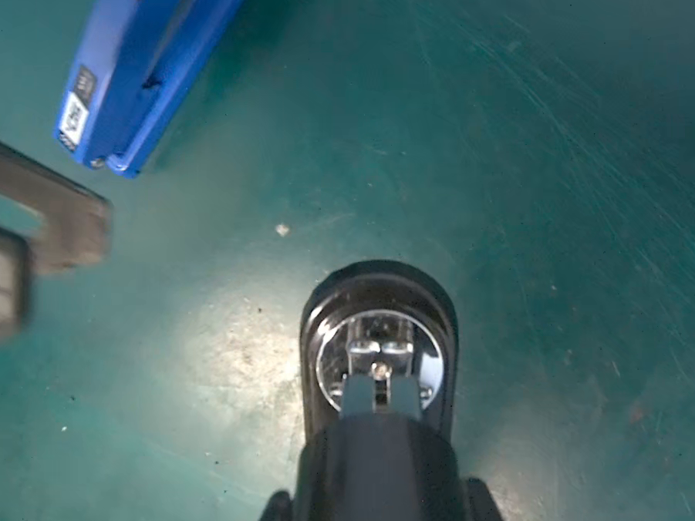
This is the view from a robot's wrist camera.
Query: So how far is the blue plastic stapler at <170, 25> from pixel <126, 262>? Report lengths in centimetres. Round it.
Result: 12 cm.
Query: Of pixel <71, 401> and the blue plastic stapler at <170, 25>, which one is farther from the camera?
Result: Pixel <71, 401>.
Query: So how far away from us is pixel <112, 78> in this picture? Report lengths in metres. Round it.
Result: 0.23 m.
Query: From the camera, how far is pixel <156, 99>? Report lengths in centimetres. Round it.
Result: 26 cm.
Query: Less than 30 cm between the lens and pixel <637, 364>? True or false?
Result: True.
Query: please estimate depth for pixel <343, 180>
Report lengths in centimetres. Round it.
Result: 24 cm.
